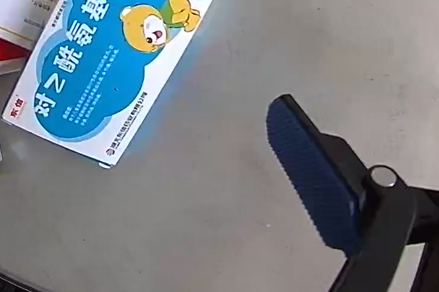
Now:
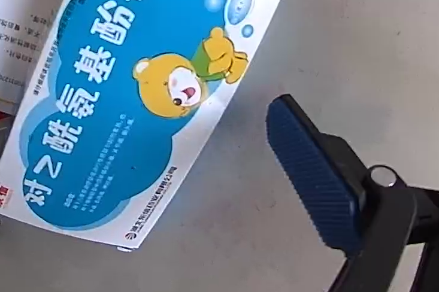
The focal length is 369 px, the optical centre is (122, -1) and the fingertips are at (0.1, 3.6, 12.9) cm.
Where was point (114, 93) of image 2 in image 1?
[106, 29]
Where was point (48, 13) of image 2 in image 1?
out of view
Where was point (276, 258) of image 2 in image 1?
[226, 183]
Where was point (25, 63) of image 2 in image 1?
[44, 10]
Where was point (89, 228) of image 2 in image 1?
[79, 141]
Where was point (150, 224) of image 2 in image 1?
[125, 142]
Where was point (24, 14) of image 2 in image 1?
out of view
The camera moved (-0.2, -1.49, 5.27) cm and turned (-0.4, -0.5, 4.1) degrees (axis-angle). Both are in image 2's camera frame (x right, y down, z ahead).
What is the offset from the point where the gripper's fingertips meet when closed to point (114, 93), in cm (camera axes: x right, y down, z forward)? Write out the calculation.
Same point in image 1: (106, 29)
Lens distortion: small
With the camera's turn undone = (106, 29) rotated by (0.4, 0.5, -4.1) degrees = (111, 27)
Disparity in y = 27 − 93 = -66 px
Pixels from centre = 27 − (-1) = 28 px
Depth = (focal length × move down − pixels from centre × move ahead) / disparity = (369 × (-1.49) − 28 × 5.27) / (-66) = (-549.81 − 147.56) / (-66) = -697.37 / (-66) = 10.6 cm
Right of the camera = (x − centre x) × depth / focal length = (114 − 122) × 10.6 / 369 = -0.2 cm
Down from the camera = (y − centre y) × depth / focal length = (93 − (-1)) × 10.6 / 369 = 2.7 cm
From the fingertips = (right, down, depth) − fingertips = (-0.2, 2.7, 10.6) − (0.1, 3.6, 12.9) = (-0.3, -0.9, -2.3) cm
If I closed now, would that point be between the fingertips? maybe
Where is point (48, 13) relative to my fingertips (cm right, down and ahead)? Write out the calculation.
Same point in image 1: out of view, so can't triangulate
Depth ≈ 11.9 cm
Right of the camera = (x − centre x) × depth / focal length = (48 − 122) × 11.9 / 369 = -2.4 cm
Down from the camera = (y − centre y) × depth / focal length = (13 − (-1)) × 11.9 / 369 = 0.5 cm
From the fingertips = (right, down, depth) − fingertips = (-2.4, 0.5, 11.9) − (0.1, 3.6, 12.9) = (-2.5, -3.1, -1.0) cm
If I closed now, would that point be between the fingertips? no
